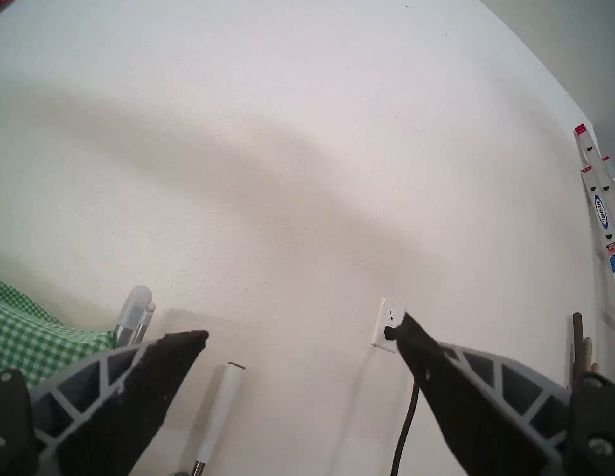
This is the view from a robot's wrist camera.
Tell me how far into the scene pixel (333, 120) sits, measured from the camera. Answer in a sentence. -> It's about 77.7 cm away.
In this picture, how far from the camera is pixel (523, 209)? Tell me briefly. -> 105.8 cm from the camera.
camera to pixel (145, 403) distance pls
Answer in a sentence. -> Its depth is about 6.9 cm.
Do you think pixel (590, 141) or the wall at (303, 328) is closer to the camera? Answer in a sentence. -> The nearer one is the wall at (303, 328).
